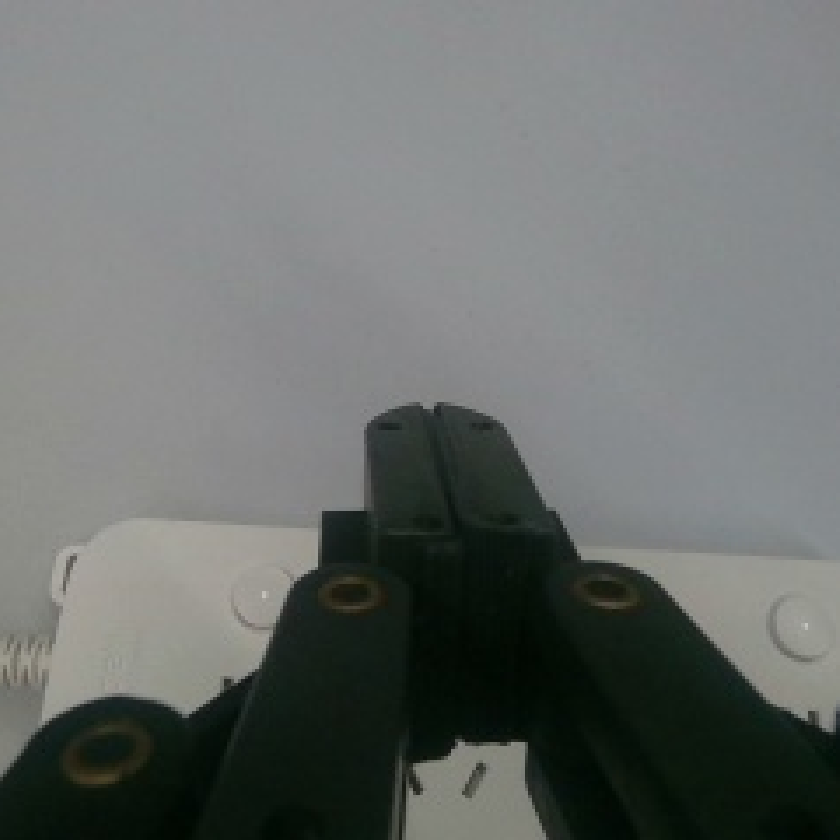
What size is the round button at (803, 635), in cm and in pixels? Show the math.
Actual size ~ 1.4 cm
Edges: (803, 596), (803, 659)
Size in pixels = 659 - 596 = 63 px
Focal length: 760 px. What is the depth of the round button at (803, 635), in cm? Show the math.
Depth = focal length * actual size / size in pixels = 760 * 1.4 / 63 = 16.9 cm
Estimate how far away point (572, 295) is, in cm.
24.5
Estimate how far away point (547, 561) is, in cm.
7.8
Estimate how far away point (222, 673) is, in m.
0.169
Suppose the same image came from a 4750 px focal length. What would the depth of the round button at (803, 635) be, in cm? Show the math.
Depth = focal length * actual size / size in pixels = 4750 * 1.4 / 63 = 105.6 cm
